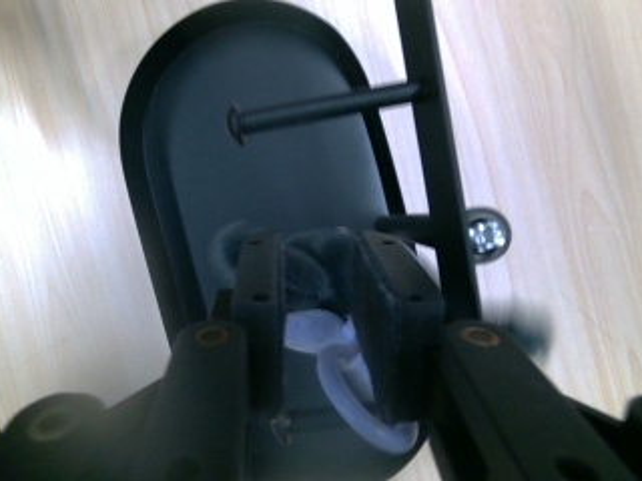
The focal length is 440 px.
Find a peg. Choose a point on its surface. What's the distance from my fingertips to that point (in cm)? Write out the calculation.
Where the fingertips would meet: pixel (314, 265), depth ≈ 11.2 cm
Peg: pixel (317, 107), depth ≈ 9.4 cm
Forward = object depth − fingertip depth = 9.4 − 11.2 = -1.8 cm
Right of the fingertips ≈ -0.1 cm
Down from the fingertips ≈ -3.5 cm
Distance = √(forward² + right² + down²) = √((-1.8)² + (-0.1)² + (-3.5)²) = 3.9 cm
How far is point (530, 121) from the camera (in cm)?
26.1
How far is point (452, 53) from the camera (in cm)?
26.3
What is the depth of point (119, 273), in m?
0.30
